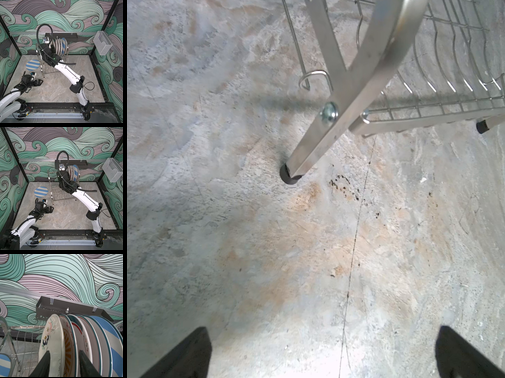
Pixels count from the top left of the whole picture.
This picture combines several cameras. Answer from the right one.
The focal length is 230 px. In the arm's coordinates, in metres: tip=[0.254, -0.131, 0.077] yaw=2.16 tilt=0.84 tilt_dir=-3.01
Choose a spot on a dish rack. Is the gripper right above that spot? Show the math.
Dish rack: at (363, 71)
Going straight down, the gripper lands at: (272, 312)
Offset right in the picture ≈ 0.000 m
Offset up in the picture ≈ 0.089 m
Picture right, in the arm's axes = (cos(yaw), sin(yaw)) = (cos(2.16), sin(2.16)) = (-0.556, 0.831)
Picture up, in the arm's axes = (-sin(yaw), cos(yaw)) = (-0.831, -0.556)
Move = offset right × picture right + offset up × picture up = 0.000 × (-0.556, 0.831) + 0.089 × (-0.831, -0.556) = (-0.074, -0.049) m
Goal = tip + move = (0.254, -0.131) + (-0.074, -0.049) = (0.180, -0.180) m
Distance to move = √((-0.074)² + (-0.049)²) = 0.089 m
Lined up (within 0.02 m)? 0.089 ≥ 0.02, so no
